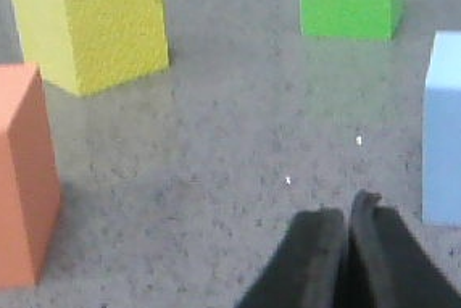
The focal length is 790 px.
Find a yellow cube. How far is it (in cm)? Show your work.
Position in the image: (91, 8)
Edges: (19, 37), (163, 9)
Size in the image = sqrt((163 - 19)^2 + (37 - 9)^2) = 147 px
True size: about 8.5 cm
Distance from the camera = focal length * true size / size in the image = 790 * 8.5 / 147 = 45.7 cm
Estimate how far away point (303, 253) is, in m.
0.102
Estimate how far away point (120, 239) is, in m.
0.314
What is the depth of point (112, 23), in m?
0.447
